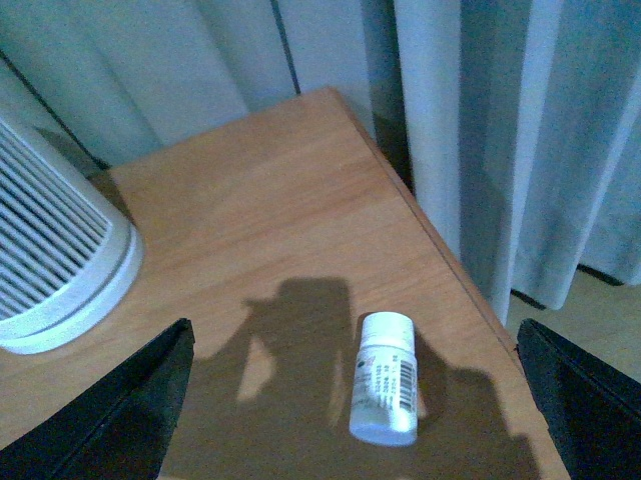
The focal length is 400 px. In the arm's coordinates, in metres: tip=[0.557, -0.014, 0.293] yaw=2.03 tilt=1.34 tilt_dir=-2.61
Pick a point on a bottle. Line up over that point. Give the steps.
Bottle: pixel (386, 388)
Going straight down, the gripper lands at: (409, 475)
Error right in the picture ≈ -0.003 m
Error up in the picture ≈ 0.026 m
Picture right, in the arm's axes = (cos(yaw), sin(yaw)) = (cos(2.03), sin(2.03)) = (-0.443, 0.896)
Picture up, in the arm's axes = (-sin(yaw), cos(yaw)) = (-0.896, -0.443)
Move = error right × picture right + error up × picture up = -0.003 × (-0.443, 0.896) + 0.026 × (-0.896, -0.443) = (-0.022, -0.014) m
Goal = tip + move = (0.557, -0.014) + (-0.022, -0.014) = (0.535, -0.028) m
Length of the move = √((-0.022)² + (-0.014)²) = 0.026 m
Already lined up (within 0.02 m)? 0.026 ≥ 0.02, so no
